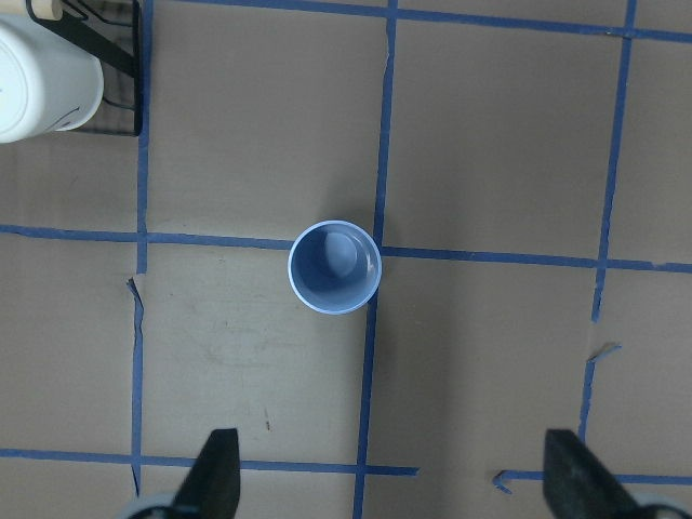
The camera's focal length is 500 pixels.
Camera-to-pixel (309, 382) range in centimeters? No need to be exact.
54 centimetres
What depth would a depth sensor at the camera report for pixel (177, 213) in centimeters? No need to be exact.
51 centimetres
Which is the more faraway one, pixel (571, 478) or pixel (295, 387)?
pixel (295, 387)
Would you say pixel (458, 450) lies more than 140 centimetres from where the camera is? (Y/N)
N
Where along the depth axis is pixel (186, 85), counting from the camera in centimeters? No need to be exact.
50 centimetres
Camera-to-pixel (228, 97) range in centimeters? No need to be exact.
50 centimetres
